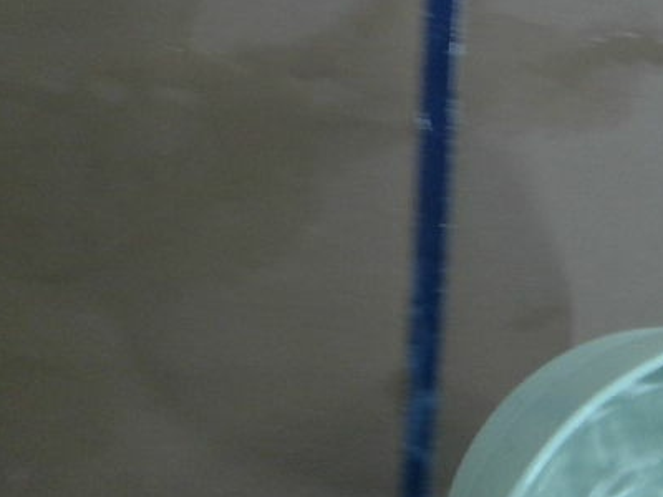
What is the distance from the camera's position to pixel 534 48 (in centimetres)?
22.4

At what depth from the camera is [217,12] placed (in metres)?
0.211

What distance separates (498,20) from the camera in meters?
0.221

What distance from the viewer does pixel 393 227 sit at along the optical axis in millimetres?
227

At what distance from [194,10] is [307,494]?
5.65 inches

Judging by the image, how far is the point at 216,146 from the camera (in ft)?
0.712

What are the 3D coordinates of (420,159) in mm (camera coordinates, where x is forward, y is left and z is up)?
(225, -26, 26)

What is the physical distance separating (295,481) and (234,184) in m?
0.090

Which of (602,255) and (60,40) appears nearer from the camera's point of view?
(60,40)

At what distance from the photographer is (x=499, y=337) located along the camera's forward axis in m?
0.236

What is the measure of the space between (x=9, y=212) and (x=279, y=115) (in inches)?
3.01

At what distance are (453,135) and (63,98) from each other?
10.8cm

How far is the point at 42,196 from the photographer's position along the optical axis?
0.214 metres

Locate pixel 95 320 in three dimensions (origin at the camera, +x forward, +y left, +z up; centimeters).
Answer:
(22.0, 6.5, -2.0)

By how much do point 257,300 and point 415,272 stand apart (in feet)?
0.154

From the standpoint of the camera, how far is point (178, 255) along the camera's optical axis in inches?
8.67

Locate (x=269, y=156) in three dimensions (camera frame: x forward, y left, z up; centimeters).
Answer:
(21.9, 1.8, 2.6)

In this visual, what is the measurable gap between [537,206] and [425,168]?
0.123ft

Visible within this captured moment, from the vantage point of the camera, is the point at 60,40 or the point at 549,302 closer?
the point at 60,40

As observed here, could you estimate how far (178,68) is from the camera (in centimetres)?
21.3

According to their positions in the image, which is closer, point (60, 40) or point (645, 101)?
point (60, 40)
